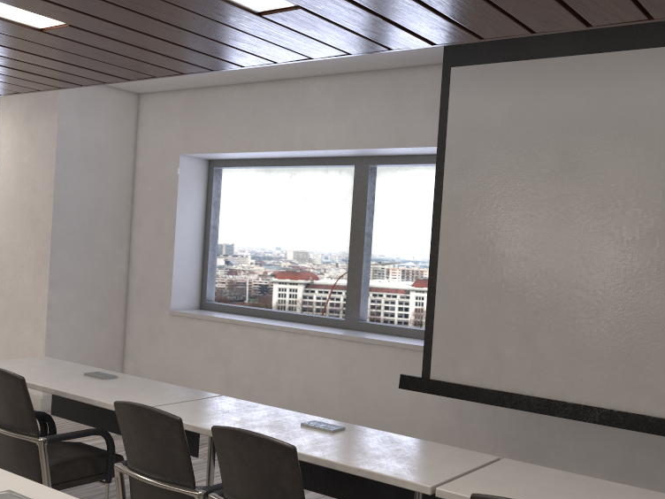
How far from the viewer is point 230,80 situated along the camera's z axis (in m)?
6.60

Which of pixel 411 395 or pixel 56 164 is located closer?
pixel 411 395

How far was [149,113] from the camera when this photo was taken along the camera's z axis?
291 inches

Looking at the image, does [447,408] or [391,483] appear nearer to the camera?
[391,483]

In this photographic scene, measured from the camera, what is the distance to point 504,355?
457cm

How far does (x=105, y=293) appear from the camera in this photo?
286 inches

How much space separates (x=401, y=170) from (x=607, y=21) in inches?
133

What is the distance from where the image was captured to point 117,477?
3.12m

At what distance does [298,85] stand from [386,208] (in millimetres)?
1218

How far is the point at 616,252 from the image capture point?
13.9 feet

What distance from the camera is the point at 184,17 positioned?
3206 mm

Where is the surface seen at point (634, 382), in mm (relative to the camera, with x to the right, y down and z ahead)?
(1594, 703, 4149)

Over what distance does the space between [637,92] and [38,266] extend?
16.6 ft

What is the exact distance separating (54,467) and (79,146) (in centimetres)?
402

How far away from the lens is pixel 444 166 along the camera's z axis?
486 centimetres

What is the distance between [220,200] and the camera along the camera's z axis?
7.39 m

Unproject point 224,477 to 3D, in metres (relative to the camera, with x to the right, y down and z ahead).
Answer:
(-0.39, 0.81, 2.77)

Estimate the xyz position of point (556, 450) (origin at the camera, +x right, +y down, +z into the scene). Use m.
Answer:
(1.44, 1.29, 5.02)

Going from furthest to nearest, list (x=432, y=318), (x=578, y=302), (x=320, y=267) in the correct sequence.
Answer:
(x=320, y=267) > (x=432, y=318) > (x=578, y=302)

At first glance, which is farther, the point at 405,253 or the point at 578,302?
the point at 405,253

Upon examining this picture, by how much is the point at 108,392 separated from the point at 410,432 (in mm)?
2509

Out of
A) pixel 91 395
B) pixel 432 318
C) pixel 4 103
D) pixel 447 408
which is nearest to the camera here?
pixel 91 395

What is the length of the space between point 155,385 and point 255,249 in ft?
10.1
